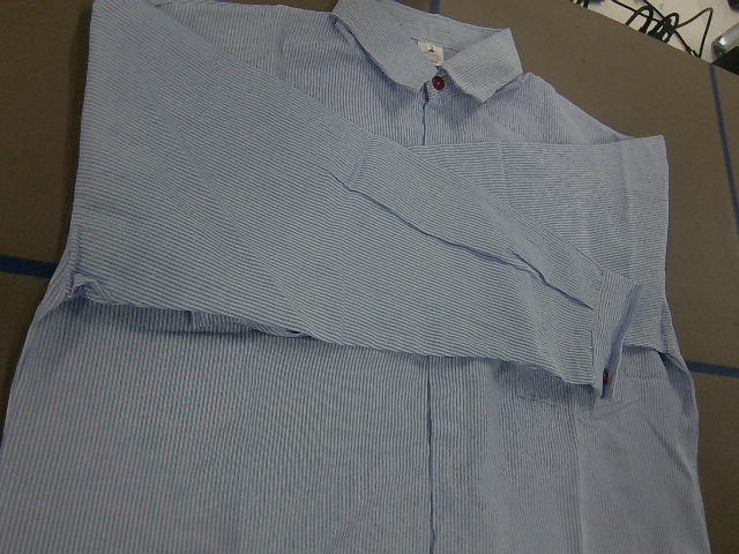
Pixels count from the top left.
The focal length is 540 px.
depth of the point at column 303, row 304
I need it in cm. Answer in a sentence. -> In camera coordinates, the point at column 303, row 304 has a depth of 36.6 centimetres.
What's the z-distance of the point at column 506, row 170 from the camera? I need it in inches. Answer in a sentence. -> The point at column 506, row 170 sits 18.9 inches from the camera.
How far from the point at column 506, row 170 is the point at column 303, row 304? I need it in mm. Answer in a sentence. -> The point at column 303, row 304 and the point at column 506, row 170 sit about 234 millimetres from each other.
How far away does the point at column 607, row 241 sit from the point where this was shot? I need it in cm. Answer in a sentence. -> From the lens, the point at column 607, row 241 is about 50.1 centimetres away.
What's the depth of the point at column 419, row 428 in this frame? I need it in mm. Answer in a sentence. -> The depth of the point at column 419, row 428 is 383 millimetres.
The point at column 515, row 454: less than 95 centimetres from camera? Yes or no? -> Yes.
